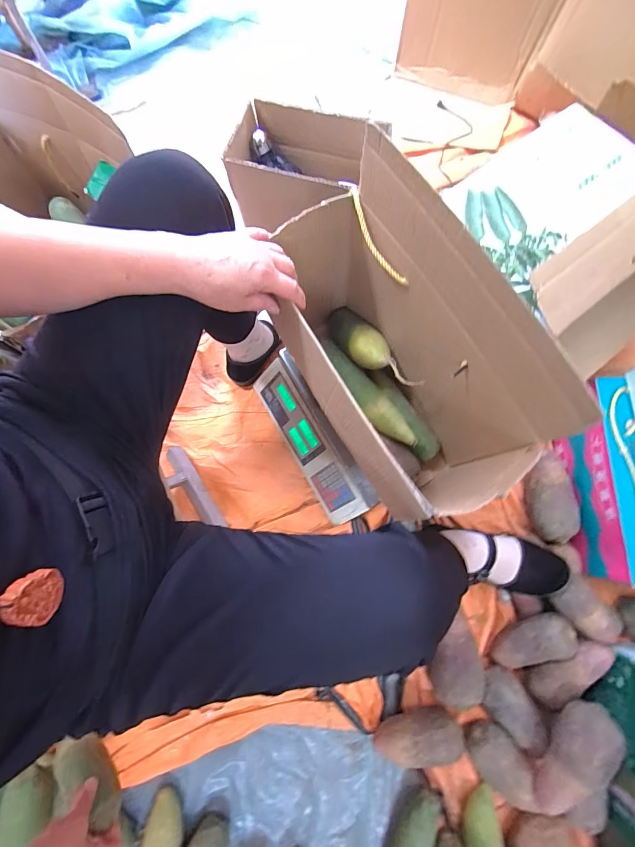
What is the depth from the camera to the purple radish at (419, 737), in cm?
58.3
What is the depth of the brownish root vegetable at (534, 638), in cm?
59.2
